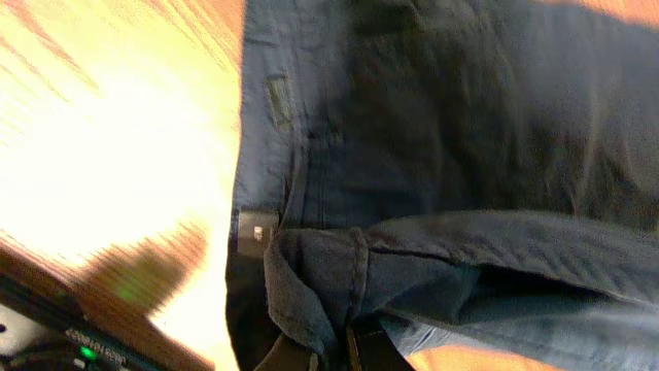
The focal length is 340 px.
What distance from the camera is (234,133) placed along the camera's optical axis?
0.247 meters

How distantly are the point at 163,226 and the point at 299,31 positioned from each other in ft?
0.580

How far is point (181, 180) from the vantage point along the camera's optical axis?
9.65 inches

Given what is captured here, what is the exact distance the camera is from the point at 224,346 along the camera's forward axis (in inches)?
11.16

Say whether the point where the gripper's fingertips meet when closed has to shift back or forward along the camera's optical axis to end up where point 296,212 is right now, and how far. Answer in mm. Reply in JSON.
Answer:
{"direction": "forward", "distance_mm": 167}

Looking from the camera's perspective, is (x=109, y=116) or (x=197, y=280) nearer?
(x=109, y=116)

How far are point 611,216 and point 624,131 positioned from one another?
0.092 m

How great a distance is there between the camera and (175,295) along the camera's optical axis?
10.33 inches

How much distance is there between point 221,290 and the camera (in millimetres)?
272

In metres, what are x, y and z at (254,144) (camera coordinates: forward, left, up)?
(0.255, 0.059, 0.031)

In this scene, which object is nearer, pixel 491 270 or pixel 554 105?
pixel 491 270

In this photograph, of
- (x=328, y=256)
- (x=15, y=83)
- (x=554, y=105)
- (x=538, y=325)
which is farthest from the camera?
(x=554, y=105)

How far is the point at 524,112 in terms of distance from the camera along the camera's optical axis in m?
0.307

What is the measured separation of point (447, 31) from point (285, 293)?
0.860ft

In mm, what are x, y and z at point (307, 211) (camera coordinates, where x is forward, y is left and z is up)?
(265, 20, -20)

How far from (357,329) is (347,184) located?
0.688ft

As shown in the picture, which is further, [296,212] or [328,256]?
[296,212]

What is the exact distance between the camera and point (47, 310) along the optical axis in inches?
8.99

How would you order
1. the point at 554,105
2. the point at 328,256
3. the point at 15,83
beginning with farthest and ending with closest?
the point at 554,105
the point at 15,83
the point at 328,256

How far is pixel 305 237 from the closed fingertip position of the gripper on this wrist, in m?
0.022

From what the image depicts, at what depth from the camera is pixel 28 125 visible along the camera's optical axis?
21.3 cm

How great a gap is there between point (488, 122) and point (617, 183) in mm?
166

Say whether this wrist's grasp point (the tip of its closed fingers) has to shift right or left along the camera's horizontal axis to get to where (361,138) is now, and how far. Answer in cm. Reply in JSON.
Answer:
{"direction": "right", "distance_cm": 2.5}

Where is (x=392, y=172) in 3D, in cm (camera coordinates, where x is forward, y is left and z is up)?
(28.4, -5.1, 1.1)

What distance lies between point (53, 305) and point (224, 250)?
122 mm

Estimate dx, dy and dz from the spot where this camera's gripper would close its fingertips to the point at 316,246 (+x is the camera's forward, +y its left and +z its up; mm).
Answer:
(8, 4, 15)

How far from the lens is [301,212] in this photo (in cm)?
26.3
